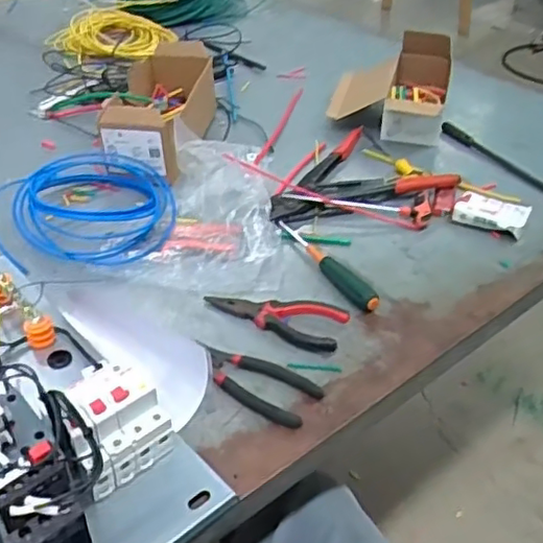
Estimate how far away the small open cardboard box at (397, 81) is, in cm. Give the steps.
Opposite edges: (331, 98), (447, 97)
True span across the line of sight ≈ 18.2 cm
Span in the image = √((447 - 331)² + (98 - 97)²) = 116 px
Focal length ≈ 660 px
Depth = focal length · true span / span in the image = 660 · 18.2 / 116 = 103.6 cm
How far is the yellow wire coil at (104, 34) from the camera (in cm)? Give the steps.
Opposite edges: (47, 43), (177, 37)
True span across the line of sight ≈ 24.5 cm
Span in the image = √((177 - 47)² + (43 - 37)²) = 130 px
Depth = focal length · true span / span in the image = 660 · 24.5 / 130 = 124.4 cm
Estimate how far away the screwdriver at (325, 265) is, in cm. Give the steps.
Opposite edges: (279, 221), (376, 308)
True span across the line of sight ≈ 14.6 cm
Span in the image = √((376 - 279)² + (308 - 221)²) = 130 px
Depth = focal length · true span / span in the image = 660 · 14.6 / 130 = 74.1 cm
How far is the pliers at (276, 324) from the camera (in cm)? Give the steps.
Opposite edges: (204, 297), (350, 318)
True span across the line of sight ≈ 15.0 cm
Span in the image = √((350 - 204)² + (318 - 297)²) = 148 px
Depth = focal length · true span / span in the image = 660 · 15.0 / 148 = 66.9 cm
